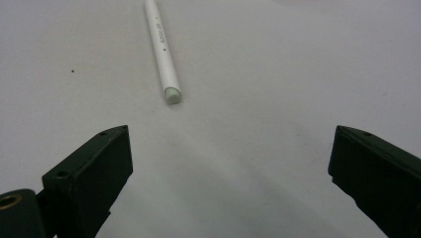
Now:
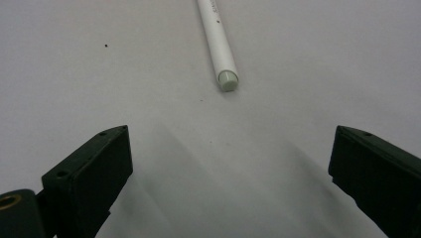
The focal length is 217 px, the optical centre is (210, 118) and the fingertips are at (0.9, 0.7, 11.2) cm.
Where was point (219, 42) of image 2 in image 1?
[166, 65]
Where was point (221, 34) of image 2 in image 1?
[167, 59]
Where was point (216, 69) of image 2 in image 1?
[163, 87]
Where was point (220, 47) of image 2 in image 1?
[167, 69]
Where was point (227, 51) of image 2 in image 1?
[172, 72]
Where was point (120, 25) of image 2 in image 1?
[85, 54]
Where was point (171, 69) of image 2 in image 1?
[128, 88]
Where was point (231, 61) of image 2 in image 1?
[175, 80]
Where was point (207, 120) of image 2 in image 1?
[156, 127]
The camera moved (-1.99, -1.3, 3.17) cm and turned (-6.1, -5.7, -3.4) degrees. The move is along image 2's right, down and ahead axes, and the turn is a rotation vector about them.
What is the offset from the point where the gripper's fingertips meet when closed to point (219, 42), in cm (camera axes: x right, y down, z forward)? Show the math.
Match in image 1: (166, 65)
Lens distortion: small
Without the rotation = (166, 65) rotated by (6.1, 5.7, 3.4) degrees = (191, 39)
Parallax in x = 191 - 219 = -28 px
Pixels from centre = 191 - 210 = -19 px
Depth = (focal length · move right - pixels from centre · move ahead) / parallax = (217 · (-1.99) - (-19) · 3.17) / (-28) = (-431.83 - (-60.23)) / (-28) = -371.6 / (-28) = 13.3 cm
Right of the camera = (x - centre x) · depth / focal length = (219 - 210) · 13.3 / 217 = 0.6 cm
Down from the camera = (y - centre y) · depth / focal length = (42 - 118) · 13.3 / 217 = -4.7 cm
From the fingertips = (right, down, depth) - fingertips = (0.6, -4.7, 13.3) - (0.9, 0.7, 11.2) = (-0.3, -5.4, 2.1) cm
If I closed now, would that point be between the fingertips? no
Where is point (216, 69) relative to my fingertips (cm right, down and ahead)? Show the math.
Match in image 1: (163, 87)
Lens distortion: small
Without the rotation = (163, 87) rotated by (6.1, 5.7, 3.4) degrees = (187, 62)
Parallax in x = 187 - 216 = -29 px
Pixels from centre = 187 - 210 = -23 px
Depth = (focal length · move right - pixels from centre · move ahead) / parallax = (217 · (-1.99) - (-23) · 3.17) / (-29) = (-431.83 - (-72.91)) / (-29) = -358.92 / (-29) = 12.4 cm
Right of the camera = (x - centre x) · depth / focal length = (216 - 210) · 12.4 / 217 = 0.3 cm
Down from the camera = (y - centre y) · depth / focal length = (69 - 118) · 12.4 / 217 = -2.8 cm
From the fingertips = (right, down, depth) - fingertips = (0.3, -2.8, 12.4) - (0.9, 0.7, 11.2) = (-0.6, -3.5, 1.2) cm
If I closed now, would that point be between the fingertips? no
